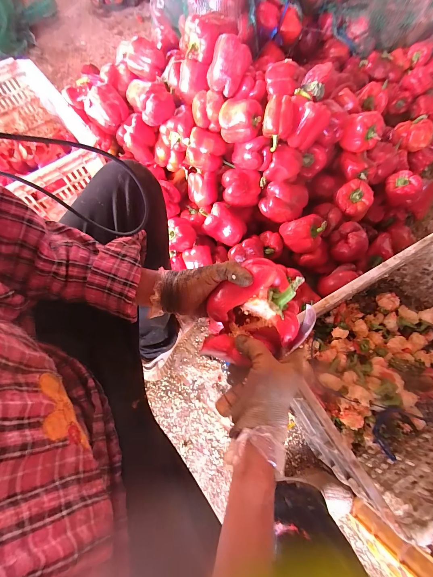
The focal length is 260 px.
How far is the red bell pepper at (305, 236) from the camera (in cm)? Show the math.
Endpoints: (279, 228), (325, 228)
True span: about 12.1 cm
Span in pixels = 325 - 279 = 46 px
Depth = focal length * true span / span in pixels = 260 * 12.1 / 46 = 68.4 cm
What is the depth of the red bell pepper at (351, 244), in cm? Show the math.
Endpoints: (349, 221), (349, 263)
True span: about 11.2 cm
Span in pixels = 263 - 221 = 42 px
Depth = focal length * true span / span in pixels = 260 * 11.2 / 42 = 69.3 cm
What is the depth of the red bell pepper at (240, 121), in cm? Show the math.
Endpoints: (241, 99), (241, 143)
True span: about 10.7 cm
Span in pixels = 143 - 99 = 44 px
Depth = focal length * true span / span in pixels = 260 * 10.7 / 44 = 63.2 cm
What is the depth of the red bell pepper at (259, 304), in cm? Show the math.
Endpoints: (246, 260), (246, 364)
True span: about 12.8 cm
Span in pixels = 364 - 260 = 104 px
Depth = focal length * true span / span in pixels = 260 * 12.8 / 104 = 32.0 cm
